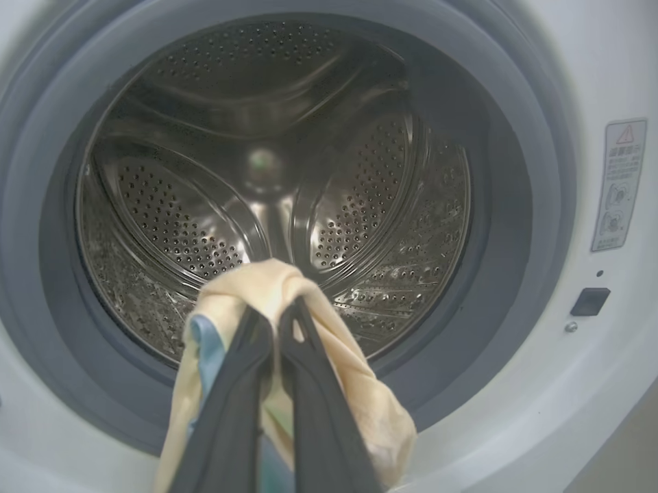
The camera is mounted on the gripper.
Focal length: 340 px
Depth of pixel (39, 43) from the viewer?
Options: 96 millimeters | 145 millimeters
96 millimeters
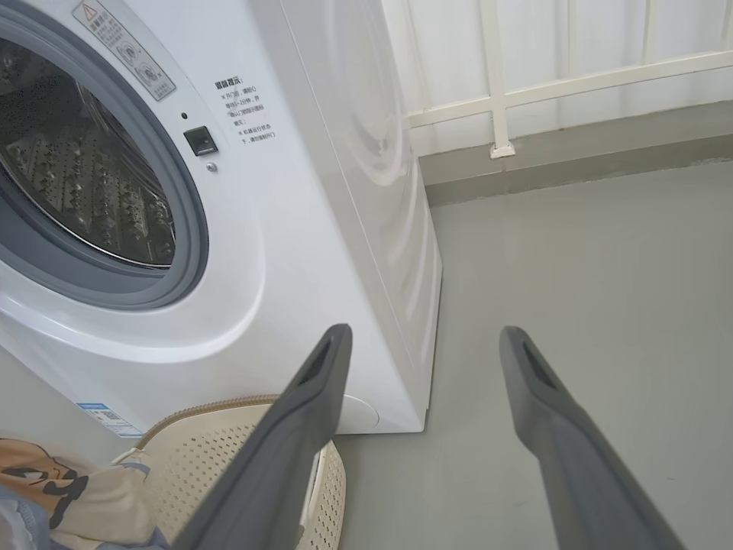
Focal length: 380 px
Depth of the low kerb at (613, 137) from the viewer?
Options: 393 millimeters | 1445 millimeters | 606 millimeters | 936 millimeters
936 millimeters
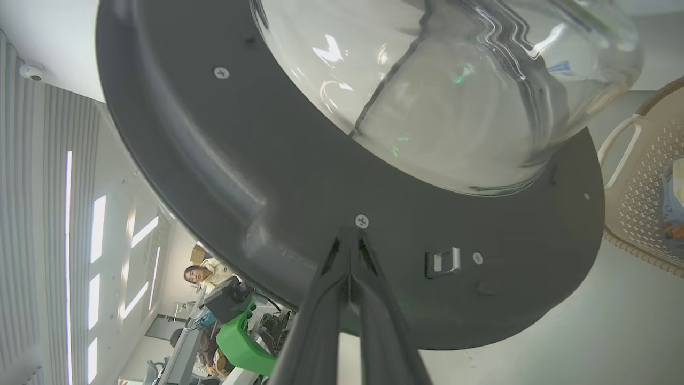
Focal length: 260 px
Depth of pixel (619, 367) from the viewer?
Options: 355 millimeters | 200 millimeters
355 millimeters
